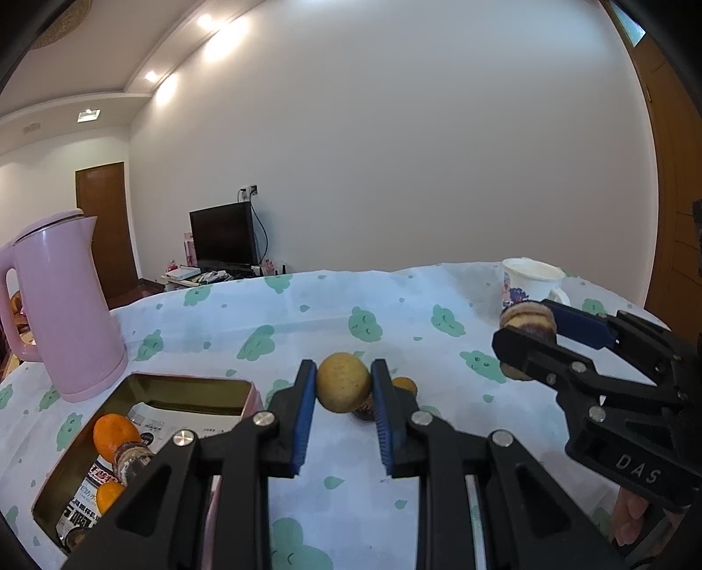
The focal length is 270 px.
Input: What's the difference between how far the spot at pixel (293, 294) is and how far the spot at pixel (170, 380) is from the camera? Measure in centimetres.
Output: 18.2
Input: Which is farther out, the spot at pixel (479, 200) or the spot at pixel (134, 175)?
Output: spot at pixel (134, 175)
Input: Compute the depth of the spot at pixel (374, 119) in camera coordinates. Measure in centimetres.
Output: 115.2
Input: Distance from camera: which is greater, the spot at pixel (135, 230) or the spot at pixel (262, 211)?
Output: spot at pixel (135, 230)
